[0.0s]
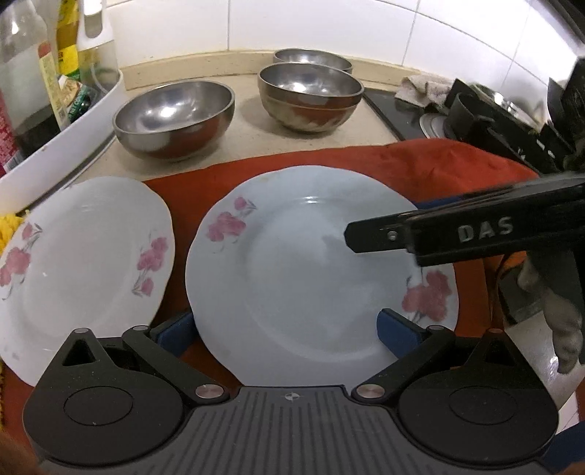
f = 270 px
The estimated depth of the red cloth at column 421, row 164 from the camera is 24.0 cm.
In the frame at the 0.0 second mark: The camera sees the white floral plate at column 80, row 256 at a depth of 15.7 cm.
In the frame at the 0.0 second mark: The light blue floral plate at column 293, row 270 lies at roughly 16.9 cm from the camera.
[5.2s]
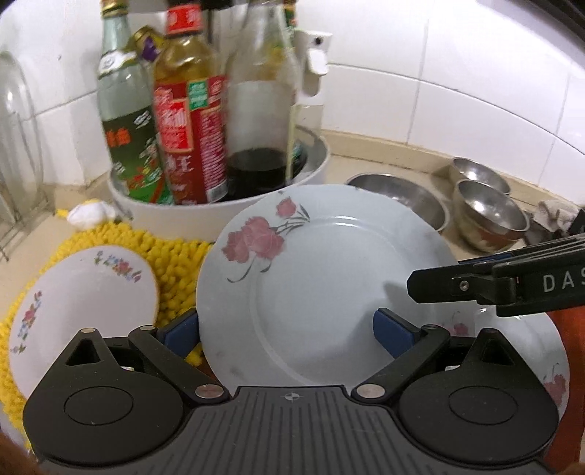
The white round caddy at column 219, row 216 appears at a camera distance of 24.2 cm.
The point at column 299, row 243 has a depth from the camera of 16.9 cm.
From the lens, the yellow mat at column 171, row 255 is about 23.4 cm away.
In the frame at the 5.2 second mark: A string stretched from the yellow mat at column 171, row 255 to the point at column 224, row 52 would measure 19.2 cm.
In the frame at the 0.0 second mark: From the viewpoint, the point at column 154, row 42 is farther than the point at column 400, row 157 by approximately 5.7 cm.
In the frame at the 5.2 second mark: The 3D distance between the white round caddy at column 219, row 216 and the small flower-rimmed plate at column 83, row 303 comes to 15.6 cm.
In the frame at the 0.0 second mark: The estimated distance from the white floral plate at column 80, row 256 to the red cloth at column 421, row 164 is 30.8 cm.
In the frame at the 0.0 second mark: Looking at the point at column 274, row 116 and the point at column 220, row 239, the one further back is the point at column 274, row 116.
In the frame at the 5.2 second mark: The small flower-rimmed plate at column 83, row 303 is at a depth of 19.2 cm.
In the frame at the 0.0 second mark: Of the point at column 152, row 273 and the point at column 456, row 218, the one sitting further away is the point at column 152, row 273.
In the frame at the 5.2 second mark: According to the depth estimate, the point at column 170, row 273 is 22.0 cm from the camera.
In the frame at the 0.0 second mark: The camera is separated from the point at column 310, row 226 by 19.0 cm.
